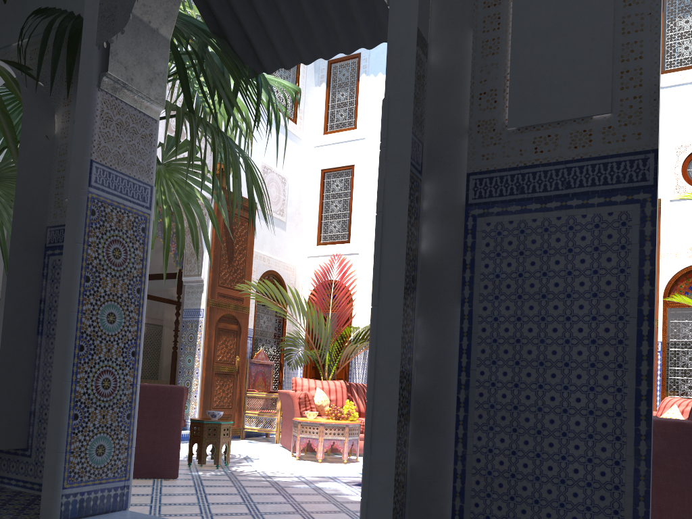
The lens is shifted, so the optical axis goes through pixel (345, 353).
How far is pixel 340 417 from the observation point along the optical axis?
16.3 ft

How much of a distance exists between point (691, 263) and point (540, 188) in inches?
186

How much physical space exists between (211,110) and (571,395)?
1.94 m

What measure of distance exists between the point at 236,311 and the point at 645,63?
502 centimetres

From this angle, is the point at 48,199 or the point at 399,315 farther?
the point at 48,199

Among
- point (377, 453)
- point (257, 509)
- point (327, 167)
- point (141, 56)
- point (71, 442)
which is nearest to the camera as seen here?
point (377, 453)

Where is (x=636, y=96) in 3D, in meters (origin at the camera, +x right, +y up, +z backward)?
(0.71, 0.63, -1.45)

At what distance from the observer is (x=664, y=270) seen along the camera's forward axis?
5.52 metres

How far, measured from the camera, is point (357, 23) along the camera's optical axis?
8.50 ft

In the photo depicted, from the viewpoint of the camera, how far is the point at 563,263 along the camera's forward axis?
4.93ft

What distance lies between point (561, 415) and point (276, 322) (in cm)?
584

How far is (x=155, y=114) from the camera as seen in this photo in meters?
2.21

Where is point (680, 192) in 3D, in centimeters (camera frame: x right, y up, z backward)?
(312, 150, -551)

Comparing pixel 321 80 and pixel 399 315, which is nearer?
pixel 399 315

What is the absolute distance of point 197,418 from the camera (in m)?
4.11

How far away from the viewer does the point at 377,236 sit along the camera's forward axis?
1.43 metres

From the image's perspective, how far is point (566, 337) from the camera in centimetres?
148

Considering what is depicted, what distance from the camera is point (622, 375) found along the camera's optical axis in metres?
1.42

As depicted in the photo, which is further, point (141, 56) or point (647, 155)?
point (141, 56)

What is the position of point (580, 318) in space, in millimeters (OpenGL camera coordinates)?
(583, 86, -1474)

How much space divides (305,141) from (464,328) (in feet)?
21.0

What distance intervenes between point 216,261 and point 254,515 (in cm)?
370

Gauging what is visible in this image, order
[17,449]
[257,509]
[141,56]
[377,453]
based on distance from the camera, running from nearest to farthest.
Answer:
[377,453] < [141,56] < [17,449] < [257,509]
